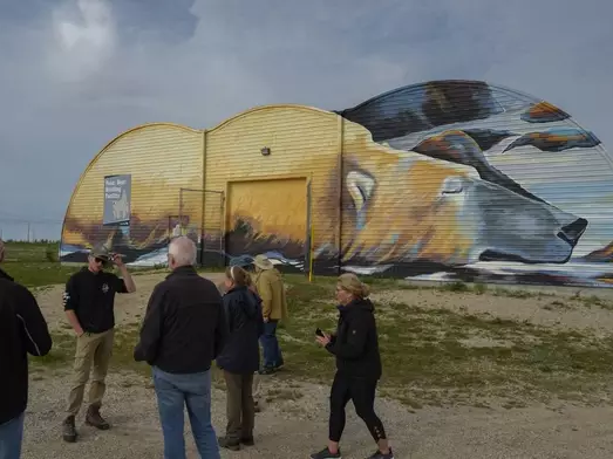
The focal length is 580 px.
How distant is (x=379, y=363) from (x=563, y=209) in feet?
47.1

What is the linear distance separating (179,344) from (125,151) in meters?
24.3

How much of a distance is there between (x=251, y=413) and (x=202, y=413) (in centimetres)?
148

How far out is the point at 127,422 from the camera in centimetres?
616

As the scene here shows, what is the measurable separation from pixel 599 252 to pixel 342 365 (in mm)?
14620

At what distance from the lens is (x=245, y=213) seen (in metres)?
23.2

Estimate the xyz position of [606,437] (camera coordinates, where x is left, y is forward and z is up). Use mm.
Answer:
(-3183, 6361, -2211)

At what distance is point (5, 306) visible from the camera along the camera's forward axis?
10.7 feet

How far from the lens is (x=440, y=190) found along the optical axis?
19.1 metres

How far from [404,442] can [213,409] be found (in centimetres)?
226

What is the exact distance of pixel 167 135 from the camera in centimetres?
2558

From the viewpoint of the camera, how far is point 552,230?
17.6 m

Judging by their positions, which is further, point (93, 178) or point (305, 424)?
point (93, 178)

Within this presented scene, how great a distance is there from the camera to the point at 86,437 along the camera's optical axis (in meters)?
5.62

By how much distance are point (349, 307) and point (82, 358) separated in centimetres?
269

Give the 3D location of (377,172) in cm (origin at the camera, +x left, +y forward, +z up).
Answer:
(-244, 2015, 195)

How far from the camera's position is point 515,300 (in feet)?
52.6

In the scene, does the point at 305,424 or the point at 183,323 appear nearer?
the point at 183,323

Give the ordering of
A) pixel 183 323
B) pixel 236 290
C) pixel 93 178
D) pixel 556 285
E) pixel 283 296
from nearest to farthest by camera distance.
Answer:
pixel 183 323, pixel 236 290, pixel 283 296, pixel 556 285, pixel 93 178

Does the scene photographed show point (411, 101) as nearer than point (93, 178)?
Yes

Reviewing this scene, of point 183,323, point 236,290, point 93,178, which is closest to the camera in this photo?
point 183,323

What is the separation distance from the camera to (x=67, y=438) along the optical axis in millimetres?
5457

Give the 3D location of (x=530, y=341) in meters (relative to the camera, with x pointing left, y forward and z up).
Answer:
(-4.50, 11.98, -2.25)
